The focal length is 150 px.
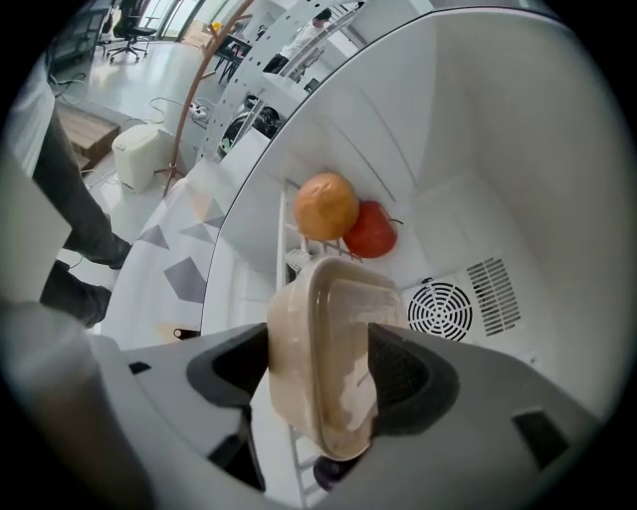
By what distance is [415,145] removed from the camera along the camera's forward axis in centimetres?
13.7

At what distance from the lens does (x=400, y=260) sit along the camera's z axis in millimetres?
205

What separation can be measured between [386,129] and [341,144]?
0.168 ft

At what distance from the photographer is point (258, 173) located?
6.54 inches

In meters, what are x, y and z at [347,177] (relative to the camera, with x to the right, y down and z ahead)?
(0.038, -0.095, 0.179)

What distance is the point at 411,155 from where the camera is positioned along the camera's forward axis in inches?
5.88

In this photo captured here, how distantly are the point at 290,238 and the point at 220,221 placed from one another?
0.274 m

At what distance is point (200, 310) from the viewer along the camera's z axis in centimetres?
21.8

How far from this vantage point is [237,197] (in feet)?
0.643

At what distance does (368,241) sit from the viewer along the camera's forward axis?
0.584 feet

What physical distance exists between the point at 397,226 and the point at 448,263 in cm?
9.4

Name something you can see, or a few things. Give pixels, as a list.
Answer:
- smooth beige rounded-rectangular plastic container (334, 308)

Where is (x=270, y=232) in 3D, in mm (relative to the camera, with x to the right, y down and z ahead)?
(-85, -34, 260)

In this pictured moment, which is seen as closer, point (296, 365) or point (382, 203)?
point (296, 365)

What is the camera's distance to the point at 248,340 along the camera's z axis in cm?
6.4

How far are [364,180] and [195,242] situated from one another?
33.2 centimetres

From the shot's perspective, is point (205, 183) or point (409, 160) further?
point (205, 183)
